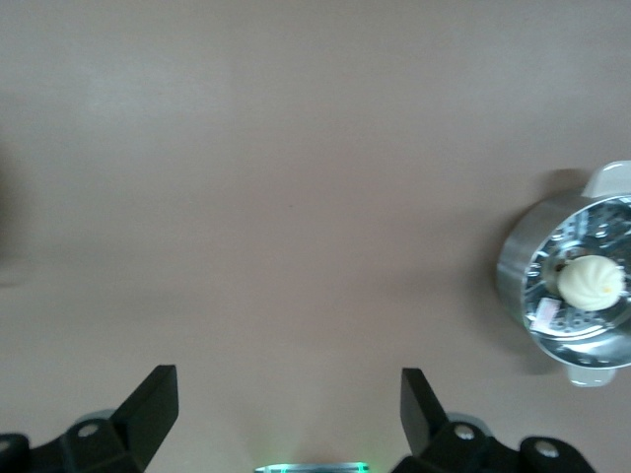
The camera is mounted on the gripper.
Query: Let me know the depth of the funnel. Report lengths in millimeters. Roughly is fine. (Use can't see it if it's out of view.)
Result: can't see it
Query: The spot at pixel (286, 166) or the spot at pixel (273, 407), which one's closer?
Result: Between the spot at pixel (273, 407) and the spot at pixel (286, 166), the one closer to the camera is the spot at pixel (286, 166).
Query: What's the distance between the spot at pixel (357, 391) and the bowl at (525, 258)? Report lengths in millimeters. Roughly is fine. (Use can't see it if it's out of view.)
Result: The real-world distance between the spot at pixel (357, 391) and the bowl at (525, 258) is approximately 322 mm.
